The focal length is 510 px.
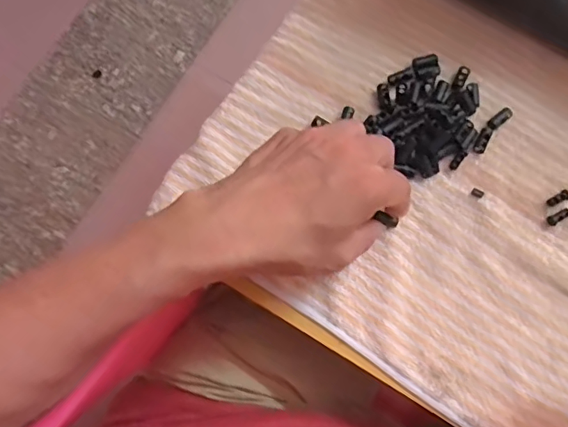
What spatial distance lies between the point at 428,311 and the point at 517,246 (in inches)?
3.11

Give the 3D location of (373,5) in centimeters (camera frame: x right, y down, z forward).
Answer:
(7.3, -16.8, 41.6)

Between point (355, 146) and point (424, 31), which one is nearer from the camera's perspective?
point (355, 146)

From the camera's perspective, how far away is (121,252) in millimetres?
284

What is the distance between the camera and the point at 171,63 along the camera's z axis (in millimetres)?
983

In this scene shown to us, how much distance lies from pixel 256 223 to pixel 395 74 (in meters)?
0.193

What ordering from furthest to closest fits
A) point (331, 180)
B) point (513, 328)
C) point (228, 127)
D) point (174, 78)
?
point (174, 78) > point (228, 127) > point (513, 328) > point (331, 180)

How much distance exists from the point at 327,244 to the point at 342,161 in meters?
0.048

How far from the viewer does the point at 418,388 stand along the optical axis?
337 millimetres

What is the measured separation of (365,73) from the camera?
0.398 metres

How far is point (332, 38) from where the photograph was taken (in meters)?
0.409

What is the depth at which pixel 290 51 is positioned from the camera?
405 millimetres

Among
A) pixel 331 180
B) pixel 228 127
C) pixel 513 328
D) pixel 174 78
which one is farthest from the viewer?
pixel 174 78

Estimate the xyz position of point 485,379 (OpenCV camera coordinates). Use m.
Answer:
(0.135, 0.111, 0.336)

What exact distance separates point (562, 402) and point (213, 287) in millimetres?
270

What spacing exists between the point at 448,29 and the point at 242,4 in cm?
67.4

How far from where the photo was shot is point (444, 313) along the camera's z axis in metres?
0.349

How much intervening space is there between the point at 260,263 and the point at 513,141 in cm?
22.8

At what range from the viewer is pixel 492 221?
1.191 feet

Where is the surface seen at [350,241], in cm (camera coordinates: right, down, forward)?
(4.1, 1.7, 31.2)

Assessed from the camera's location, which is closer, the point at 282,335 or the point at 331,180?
the point at 331,180

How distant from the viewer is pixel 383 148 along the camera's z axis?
12.85 inches

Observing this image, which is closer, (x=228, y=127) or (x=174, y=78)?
(x=228, y=127)
